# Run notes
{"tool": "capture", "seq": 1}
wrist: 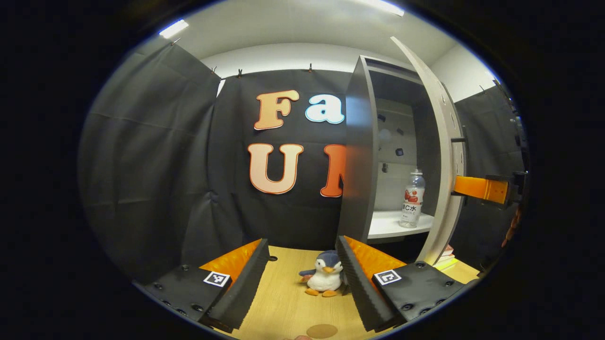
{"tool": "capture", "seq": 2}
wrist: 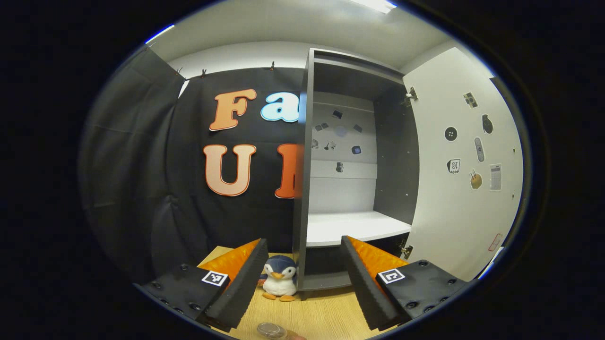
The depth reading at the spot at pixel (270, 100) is 771 millimeters.
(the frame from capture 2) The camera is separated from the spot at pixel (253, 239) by 716 millimeters.
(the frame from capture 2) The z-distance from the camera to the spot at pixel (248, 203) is 719 millimeters.
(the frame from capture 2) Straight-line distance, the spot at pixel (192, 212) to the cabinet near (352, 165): 942 millimeters.
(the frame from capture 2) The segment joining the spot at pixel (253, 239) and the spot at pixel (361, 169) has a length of 692 millimeters.
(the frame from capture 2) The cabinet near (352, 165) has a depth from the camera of 620 millimeters.
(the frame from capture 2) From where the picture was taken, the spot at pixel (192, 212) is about 697 millimeters away.
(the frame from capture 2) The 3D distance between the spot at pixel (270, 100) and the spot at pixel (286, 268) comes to 914 millimeters.
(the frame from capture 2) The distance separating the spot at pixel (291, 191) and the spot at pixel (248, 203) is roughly 235 millimeters.
